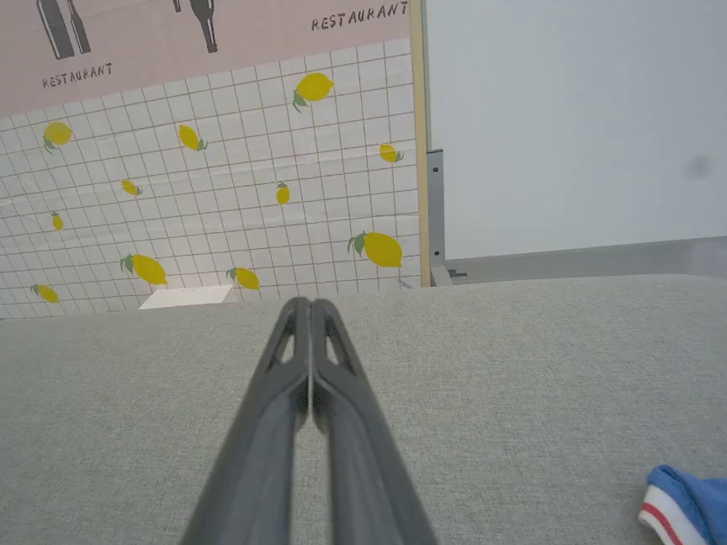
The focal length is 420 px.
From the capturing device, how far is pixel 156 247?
95.6 centimetres

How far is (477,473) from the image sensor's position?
0.241 metres

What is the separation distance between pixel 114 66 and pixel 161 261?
17.58 inches

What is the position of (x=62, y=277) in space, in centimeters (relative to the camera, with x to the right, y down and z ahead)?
(-81.1, 1.5, 100.5)

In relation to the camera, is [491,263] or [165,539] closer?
[165,539]

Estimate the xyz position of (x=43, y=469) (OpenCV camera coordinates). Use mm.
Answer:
(-217, 136, 249)

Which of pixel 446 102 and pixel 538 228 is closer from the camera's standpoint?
pixel 446 102

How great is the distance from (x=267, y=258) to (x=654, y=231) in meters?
0.931

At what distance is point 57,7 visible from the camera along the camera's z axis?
0.721 meters

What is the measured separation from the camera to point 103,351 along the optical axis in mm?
379

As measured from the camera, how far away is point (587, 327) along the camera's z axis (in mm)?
366

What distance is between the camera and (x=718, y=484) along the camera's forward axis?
22.4 centimetres

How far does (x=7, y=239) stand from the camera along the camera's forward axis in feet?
3.125

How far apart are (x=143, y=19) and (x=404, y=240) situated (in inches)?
27.29

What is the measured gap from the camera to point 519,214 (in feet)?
3.586

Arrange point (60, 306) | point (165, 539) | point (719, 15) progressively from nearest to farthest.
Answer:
1. point (165, 539)
2. point (719, 15)
3. point (60, 306)

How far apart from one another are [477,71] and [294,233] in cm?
53.3

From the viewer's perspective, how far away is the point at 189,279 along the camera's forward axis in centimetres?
99.6

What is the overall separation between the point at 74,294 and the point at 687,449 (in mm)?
1241

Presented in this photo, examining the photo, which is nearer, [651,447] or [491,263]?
[651,447]

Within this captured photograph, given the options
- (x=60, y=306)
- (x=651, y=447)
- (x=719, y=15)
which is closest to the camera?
(x=651, y=447)

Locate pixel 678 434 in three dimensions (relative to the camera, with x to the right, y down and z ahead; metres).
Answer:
(0.179, 0.093, 0.262)

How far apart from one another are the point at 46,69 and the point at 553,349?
1042 mm
